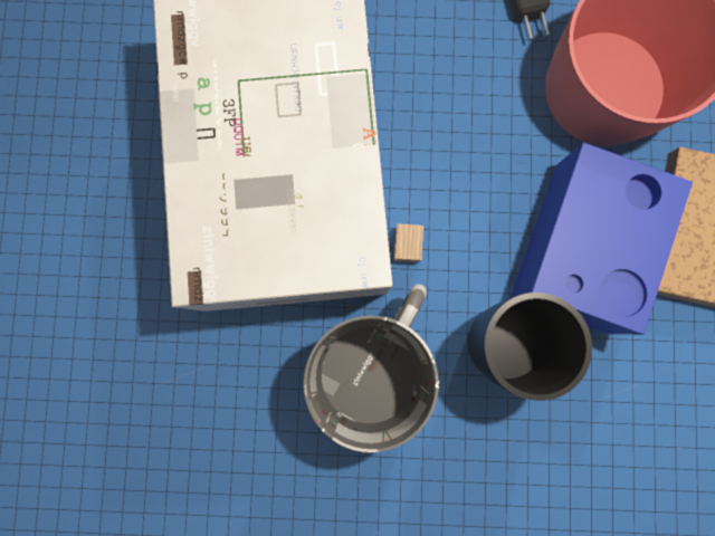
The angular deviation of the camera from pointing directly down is 6 deg.
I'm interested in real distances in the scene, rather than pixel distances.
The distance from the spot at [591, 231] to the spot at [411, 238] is 4.6 inches.
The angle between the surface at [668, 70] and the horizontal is 81 deg.
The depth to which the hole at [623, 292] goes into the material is 0.2 inches.
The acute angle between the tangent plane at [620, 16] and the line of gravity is 8 deg.
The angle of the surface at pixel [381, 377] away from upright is 90 deg.
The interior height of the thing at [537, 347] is 2.9 inches.
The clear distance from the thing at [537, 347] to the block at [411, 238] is 2.2 inches.
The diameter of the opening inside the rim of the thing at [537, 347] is 2.2 inches.
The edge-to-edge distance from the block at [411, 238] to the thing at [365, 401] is 1.0 inches.
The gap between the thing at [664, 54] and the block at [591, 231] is 0.7 inches.
